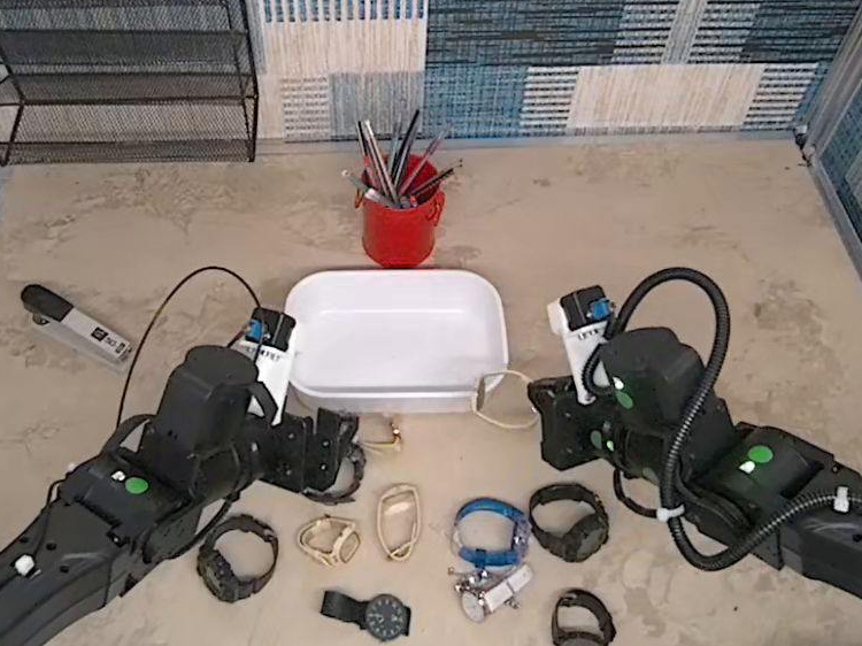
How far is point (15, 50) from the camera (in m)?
1.129
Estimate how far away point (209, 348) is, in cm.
67.0
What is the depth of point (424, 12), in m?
1.113
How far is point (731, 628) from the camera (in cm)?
83.3
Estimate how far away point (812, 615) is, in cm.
83.5
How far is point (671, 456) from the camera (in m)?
0.603
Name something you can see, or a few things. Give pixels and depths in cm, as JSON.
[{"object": "red metal pen bucket", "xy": [401, 232], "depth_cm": 110.8}, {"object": "silver metal watch", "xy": [480, 594], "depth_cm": 82.1}, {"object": "black flat analog watch", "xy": [384, 616], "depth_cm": 83.2}, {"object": "dark brown round watch", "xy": [575, 644], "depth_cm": 79.9}, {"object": "black wire mesh shelf", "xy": [71, 32], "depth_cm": 112.3}]
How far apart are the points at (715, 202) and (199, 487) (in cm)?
81.5
